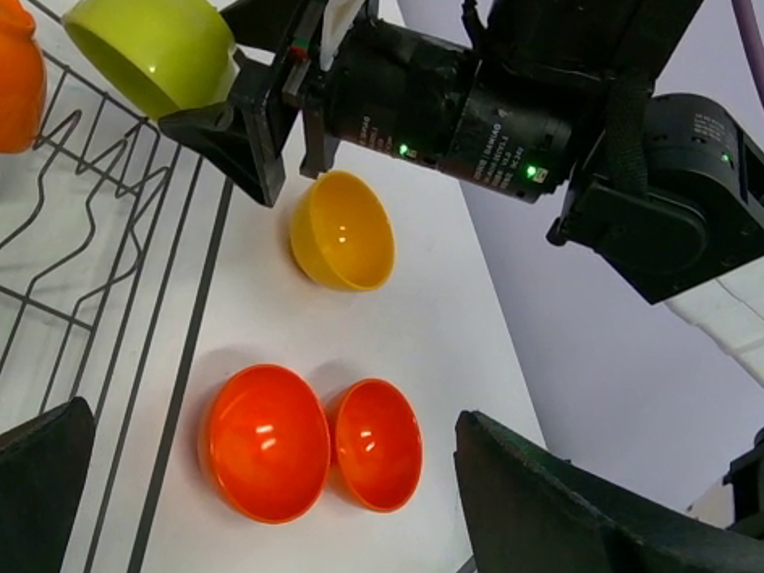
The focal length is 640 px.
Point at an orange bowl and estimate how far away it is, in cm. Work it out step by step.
Location: (264, 447)
Edges: (238, 372), (296, 516)
Span in the image = sqrt((296 - 238)^2 + (516 - 372)^2) = 155 px
Actual span ≈ 11.4 cm
Depth = focal length * actual span / span in the image = 640 * 11.4 / 155 = 47.1 cm
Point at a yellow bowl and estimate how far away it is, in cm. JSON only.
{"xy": [340, 232], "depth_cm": 61.0}
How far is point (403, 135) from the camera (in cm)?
28.9
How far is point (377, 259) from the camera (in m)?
0.606
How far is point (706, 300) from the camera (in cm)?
29.0
